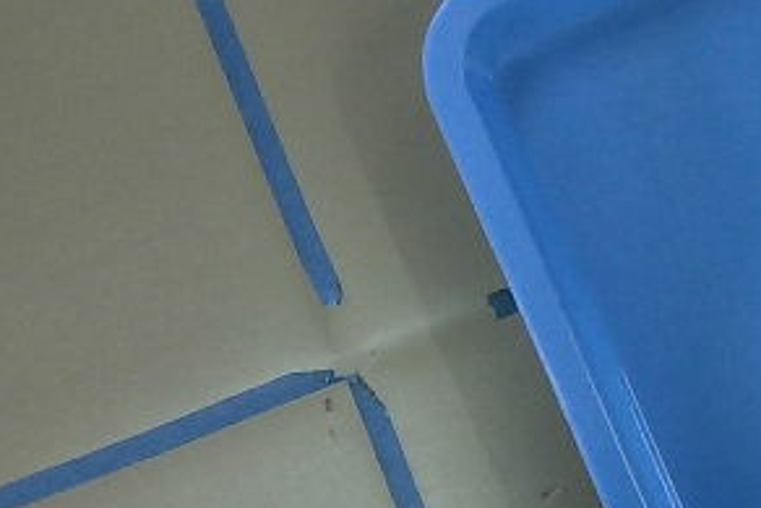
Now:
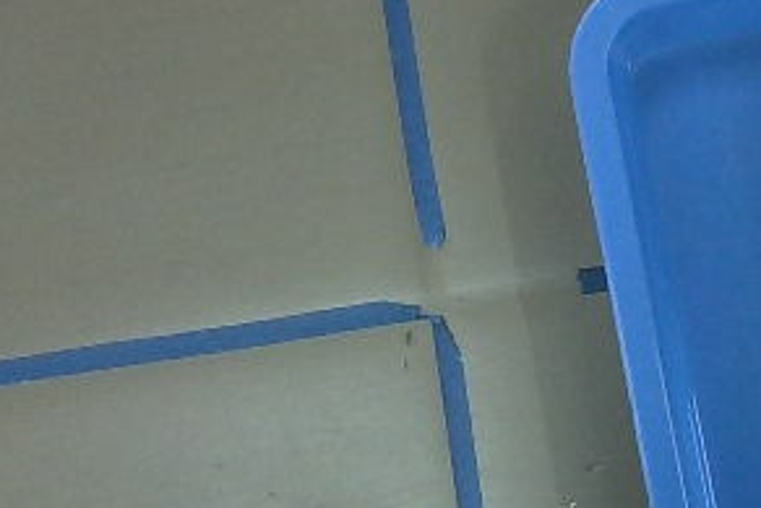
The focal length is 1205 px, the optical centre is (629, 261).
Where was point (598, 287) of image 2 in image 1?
[509, 309]
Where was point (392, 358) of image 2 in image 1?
[316, 429]
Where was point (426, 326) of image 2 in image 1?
[343, 389]
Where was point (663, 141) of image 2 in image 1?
[543, 142]
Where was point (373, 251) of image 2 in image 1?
[270, 322]
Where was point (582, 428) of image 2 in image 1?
[527, 456]
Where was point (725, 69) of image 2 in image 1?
[591, 51]
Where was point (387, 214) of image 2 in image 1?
[275, 281]
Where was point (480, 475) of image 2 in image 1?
out of view
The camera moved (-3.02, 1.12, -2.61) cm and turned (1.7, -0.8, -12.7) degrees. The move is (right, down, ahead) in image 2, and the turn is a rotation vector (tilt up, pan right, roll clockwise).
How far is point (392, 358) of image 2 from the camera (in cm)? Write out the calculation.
Match in image 1: (316, 429)
Lens distortion: small
Corrected for the turn = (316, 429) rotated by (-1.7, 0.8, 12.7) degrees = (299, 393)
Shift in x = 299 - 392 = -93 px
Pixels from centre = 299 - 629 = -330 px
Depth = (focal length · move right - pixels from centre · move ahead) / shift = (1205 · (-3.02) - (-330) · (-2.61)) / (-93) = (-3639.1 - 861.3) / (-93) = -4500.4 / (-93) = 48.4 cm
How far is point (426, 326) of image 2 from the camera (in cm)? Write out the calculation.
Match in image 1: (343, 389)
Lens distortion: small
Corrected for the turn = (343, 389) rotated by (-1.7, 0.8, 12.7) degrees = (335, 360)
Shift in x = 335 - 426 = -91 px
Pixels from centre = 335 - 629 = -294 px
Depth = (focal length · move right - pixels from centre · move ahead) / shift = (1205 · (-3.02) - (-294) · (-2.61)) / (-91) = (-3639.1 - 767.34) / (-91) = -4406.44 / (-91) = 48.4 cm
